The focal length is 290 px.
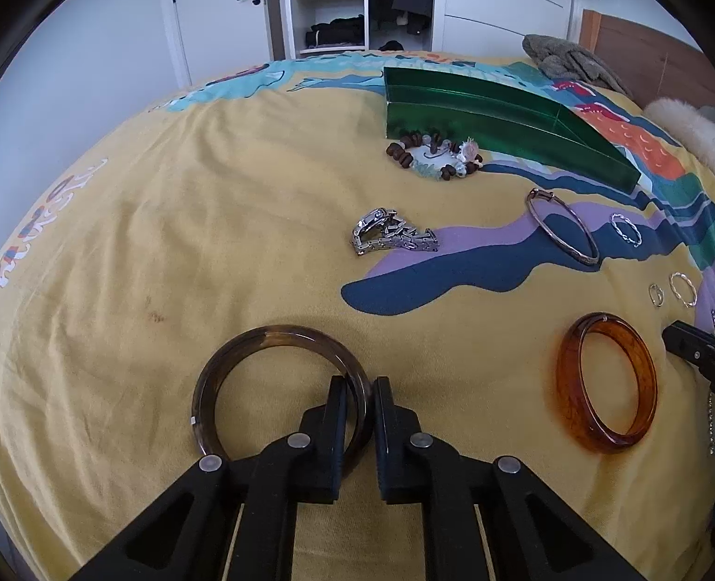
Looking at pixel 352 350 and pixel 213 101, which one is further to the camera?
pixel 213 101

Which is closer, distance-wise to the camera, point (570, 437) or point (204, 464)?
point (204, 464)

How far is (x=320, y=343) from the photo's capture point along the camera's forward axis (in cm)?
11.5

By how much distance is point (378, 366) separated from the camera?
112mm

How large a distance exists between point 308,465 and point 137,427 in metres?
0.092

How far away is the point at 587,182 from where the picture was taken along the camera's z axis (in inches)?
8.09

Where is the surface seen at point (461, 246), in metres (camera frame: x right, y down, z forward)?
(0.057, -0.025, 0.150)

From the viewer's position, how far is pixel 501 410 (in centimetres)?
9.7

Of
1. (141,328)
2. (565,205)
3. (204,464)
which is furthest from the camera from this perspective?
(565,205)

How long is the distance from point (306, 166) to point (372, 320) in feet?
0.455

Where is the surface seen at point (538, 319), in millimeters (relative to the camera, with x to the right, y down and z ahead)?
(88, 13, 119)

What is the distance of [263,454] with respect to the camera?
0.066m

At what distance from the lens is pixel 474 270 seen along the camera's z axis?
0.139m

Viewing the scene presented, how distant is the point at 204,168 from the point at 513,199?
25.3 cm

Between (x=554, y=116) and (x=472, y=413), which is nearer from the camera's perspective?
(x=472, y=413)

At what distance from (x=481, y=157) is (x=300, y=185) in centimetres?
14.1

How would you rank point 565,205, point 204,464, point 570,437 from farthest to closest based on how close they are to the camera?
point 565,205, point 570,437, point 204,464

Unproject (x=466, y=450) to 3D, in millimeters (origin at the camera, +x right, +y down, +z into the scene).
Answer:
(41, 59, 89)

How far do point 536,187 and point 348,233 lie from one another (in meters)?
0.159

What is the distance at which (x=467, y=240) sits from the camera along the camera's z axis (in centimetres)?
15.2

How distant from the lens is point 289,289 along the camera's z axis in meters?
0.137

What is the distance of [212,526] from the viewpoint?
43mm

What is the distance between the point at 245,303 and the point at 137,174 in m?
0.265
